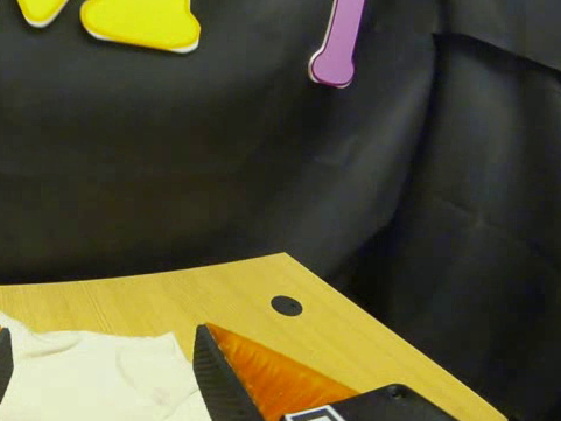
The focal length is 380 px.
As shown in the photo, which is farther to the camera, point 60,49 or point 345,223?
point 345,223

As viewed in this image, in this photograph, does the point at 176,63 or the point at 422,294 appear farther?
the point at 422,294

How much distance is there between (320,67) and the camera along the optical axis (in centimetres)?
53.6

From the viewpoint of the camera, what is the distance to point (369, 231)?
0.86m

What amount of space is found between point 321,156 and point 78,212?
0.41 m

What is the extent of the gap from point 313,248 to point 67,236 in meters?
0.49

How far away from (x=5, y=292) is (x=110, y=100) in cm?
28.4

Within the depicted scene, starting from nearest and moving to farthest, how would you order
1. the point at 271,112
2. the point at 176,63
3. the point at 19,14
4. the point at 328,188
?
the point at 19,14
the point at 176,63
the point at 271,112
the point at 328,188

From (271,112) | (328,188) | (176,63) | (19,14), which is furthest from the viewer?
(328,188)

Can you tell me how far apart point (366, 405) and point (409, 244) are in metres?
0.78

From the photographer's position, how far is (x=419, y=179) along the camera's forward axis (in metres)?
0.83

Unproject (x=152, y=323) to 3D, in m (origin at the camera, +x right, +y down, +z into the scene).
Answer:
(-0.140, 0.154, 0.405)

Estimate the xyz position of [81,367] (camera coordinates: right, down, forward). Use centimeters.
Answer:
(-16.9, 17.7, 29.0)

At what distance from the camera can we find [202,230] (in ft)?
1.75

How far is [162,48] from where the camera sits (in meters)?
0.35

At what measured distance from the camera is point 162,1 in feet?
1.07

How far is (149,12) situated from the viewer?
1.062 feet

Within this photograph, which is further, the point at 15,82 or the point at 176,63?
the point at 176,63

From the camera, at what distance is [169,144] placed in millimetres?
422

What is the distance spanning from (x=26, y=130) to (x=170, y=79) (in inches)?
6.82

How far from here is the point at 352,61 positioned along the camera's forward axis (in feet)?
1.95

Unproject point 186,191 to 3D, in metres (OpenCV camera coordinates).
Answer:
(-0.124, -0.028, 0.479)

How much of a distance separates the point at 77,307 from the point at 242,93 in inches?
14.48
